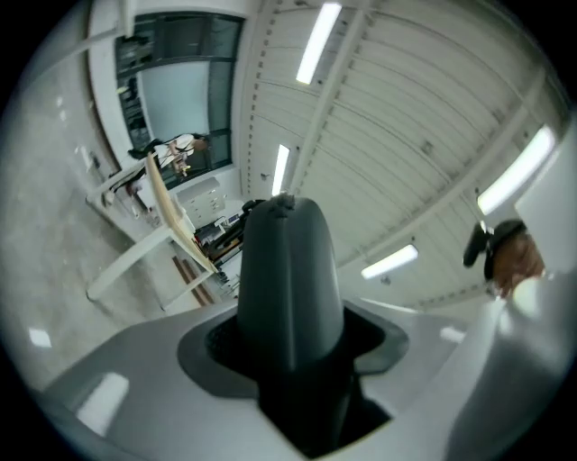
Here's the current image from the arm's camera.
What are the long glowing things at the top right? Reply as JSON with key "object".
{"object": "ceiling lights"}
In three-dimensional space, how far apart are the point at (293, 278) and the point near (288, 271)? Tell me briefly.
About 0.5cm apart.
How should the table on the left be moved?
Clear its top, then lift by the frame.
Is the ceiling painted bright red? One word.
No
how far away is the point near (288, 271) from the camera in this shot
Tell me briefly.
Looks like 7.4cm.
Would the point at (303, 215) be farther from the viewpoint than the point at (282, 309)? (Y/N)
Y
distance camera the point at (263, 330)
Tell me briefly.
Around 6.3cm.
